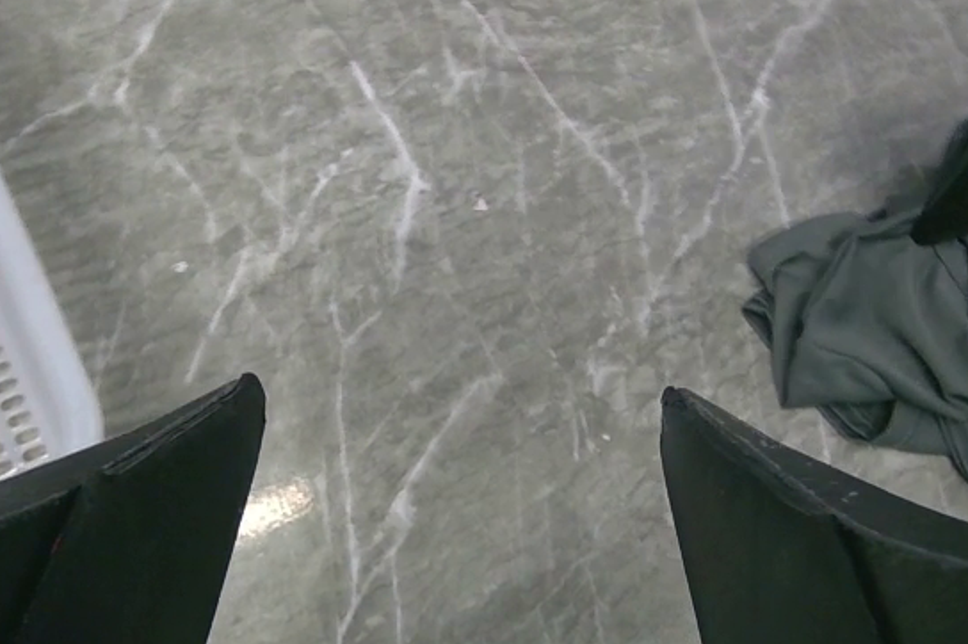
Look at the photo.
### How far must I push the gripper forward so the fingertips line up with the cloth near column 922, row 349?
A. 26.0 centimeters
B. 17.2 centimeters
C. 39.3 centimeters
B. 17.2 centimeters

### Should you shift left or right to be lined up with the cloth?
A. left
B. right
B. right

